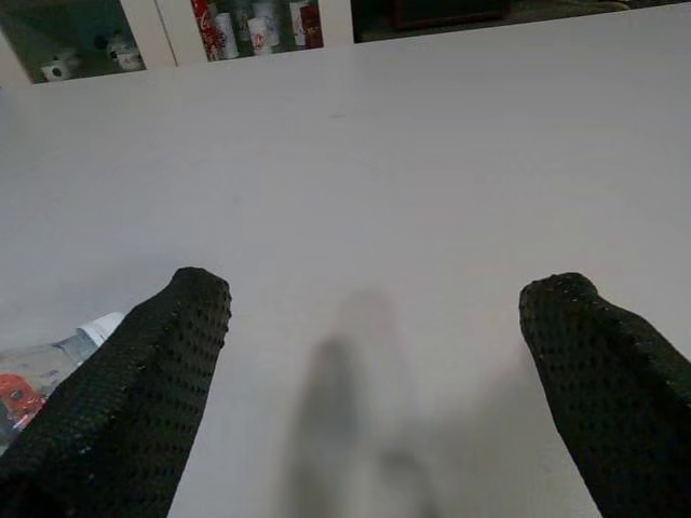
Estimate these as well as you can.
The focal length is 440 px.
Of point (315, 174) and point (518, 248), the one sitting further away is point (315, 174).
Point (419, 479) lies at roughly 12.2 centimeters from the camera.
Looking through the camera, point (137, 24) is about 78.4 centimeters away.
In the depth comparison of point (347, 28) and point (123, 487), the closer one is point (123, 487).
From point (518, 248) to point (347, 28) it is 75.4 centimeters.
